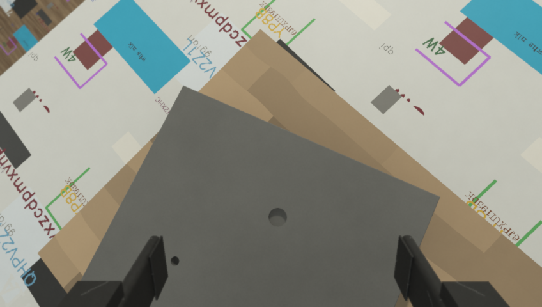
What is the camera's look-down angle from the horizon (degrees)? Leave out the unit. 77
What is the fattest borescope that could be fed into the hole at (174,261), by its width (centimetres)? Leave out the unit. 0.6
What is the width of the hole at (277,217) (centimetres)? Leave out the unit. 1.1
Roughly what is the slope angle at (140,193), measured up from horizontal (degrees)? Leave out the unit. 0
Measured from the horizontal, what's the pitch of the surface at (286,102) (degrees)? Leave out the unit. 0
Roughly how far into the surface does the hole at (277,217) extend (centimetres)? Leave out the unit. 0.3
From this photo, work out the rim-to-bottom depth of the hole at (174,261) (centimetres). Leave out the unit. 0.6
